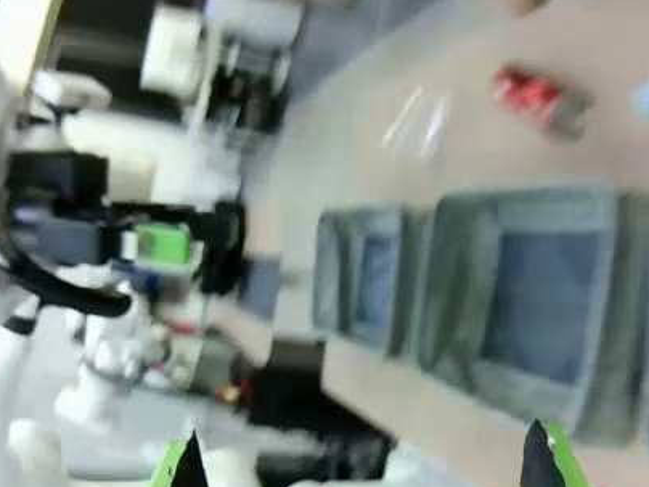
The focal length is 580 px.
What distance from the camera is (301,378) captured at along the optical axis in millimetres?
2091

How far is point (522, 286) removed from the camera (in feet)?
2.05

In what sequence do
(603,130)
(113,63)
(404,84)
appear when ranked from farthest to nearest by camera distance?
(113,63)
(404,84)
(603,130)

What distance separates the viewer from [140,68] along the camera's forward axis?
5.62 m

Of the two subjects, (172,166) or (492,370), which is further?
(172,166)

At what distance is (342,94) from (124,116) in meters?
3.00

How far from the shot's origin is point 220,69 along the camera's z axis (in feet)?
14.48

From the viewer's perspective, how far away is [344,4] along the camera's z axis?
144.28 inches

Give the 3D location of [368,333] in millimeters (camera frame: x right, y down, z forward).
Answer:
(73, 147, 961)

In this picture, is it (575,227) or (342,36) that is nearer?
(575,227)

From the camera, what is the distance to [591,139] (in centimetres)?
55.9

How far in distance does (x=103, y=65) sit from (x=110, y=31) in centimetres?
36.4

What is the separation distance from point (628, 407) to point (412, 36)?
2.63 metres

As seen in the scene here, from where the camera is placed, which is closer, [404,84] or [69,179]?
[69,179]

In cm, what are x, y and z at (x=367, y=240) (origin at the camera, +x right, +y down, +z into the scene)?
(7.4, -0.6, 102.5)

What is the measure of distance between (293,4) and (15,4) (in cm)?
312.0

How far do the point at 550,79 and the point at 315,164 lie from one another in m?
3.19

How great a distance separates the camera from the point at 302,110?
13.933ft

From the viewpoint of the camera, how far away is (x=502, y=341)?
25.18 inches

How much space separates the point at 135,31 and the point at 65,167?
5877mm

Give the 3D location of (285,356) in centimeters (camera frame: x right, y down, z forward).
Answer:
(-14.5, 41.3, 214.9)

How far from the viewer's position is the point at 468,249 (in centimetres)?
70.0

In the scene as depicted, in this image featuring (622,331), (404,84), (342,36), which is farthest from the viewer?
(342,36)
